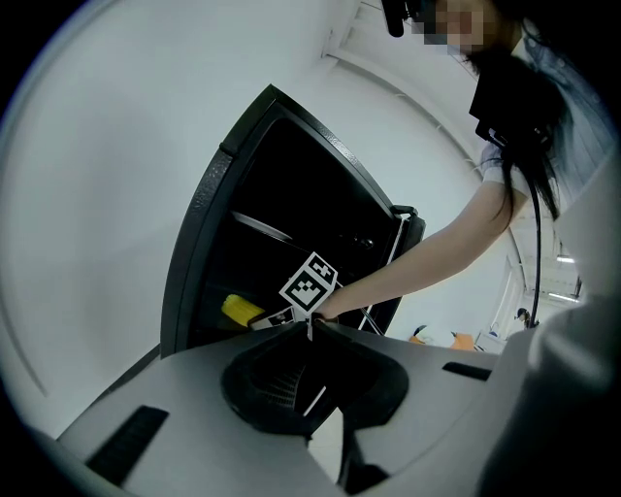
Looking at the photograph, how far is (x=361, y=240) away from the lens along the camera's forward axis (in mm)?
339

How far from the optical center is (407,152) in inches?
33.65

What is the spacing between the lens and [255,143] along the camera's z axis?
13.5 centimetres

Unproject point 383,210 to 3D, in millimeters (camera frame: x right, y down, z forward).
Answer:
(157, -83, 291)

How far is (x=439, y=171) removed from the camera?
39.84 inches

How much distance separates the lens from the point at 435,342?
1.102m

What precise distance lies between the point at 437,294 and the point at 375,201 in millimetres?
1543

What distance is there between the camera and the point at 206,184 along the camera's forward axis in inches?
4.66

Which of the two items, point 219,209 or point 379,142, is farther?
point 379,142

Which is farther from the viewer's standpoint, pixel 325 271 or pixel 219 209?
pixel 325 271

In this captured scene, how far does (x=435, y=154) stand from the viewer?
0.988 meters

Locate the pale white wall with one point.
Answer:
(107, 145)

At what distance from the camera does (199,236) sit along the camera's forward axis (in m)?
0.125

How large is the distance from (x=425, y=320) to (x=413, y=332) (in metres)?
0.172

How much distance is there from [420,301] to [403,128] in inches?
58.24

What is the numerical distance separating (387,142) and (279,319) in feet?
3.785

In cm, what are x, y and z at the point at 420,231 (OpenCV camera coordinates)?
(25.6, -4.0, 29.5)

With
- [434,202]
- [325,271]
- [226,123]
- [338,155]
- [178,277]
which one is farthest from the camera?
[434,202]
